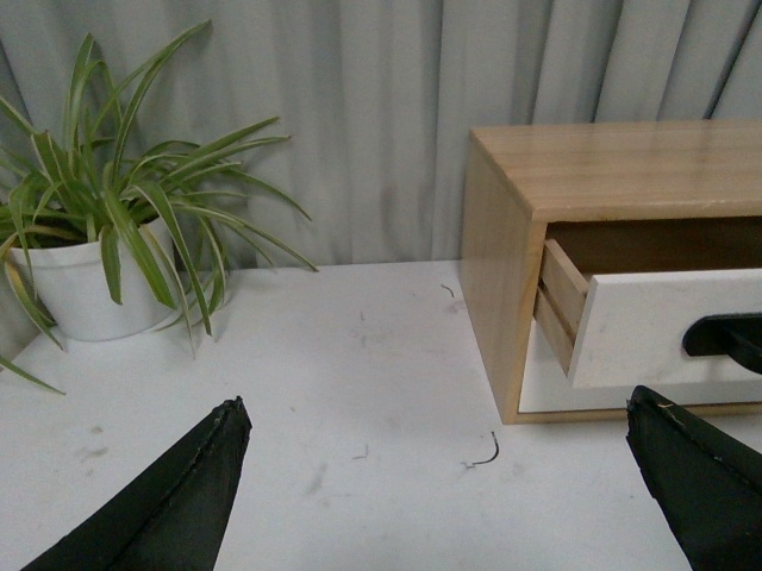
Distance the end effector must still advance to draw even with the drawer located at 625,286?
about 14.9cm

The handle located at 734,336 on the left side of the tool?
no

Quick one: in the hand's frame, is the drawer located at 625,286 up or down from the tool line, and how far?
down 5.7cm

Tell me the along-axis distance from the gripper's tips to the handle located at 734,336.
about 14.1cm

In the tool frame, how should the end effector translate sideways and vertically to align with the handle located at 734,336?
right 19.2cm and down 8.6cm

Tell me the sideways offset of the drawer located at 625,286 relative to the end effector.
right 12.6cm

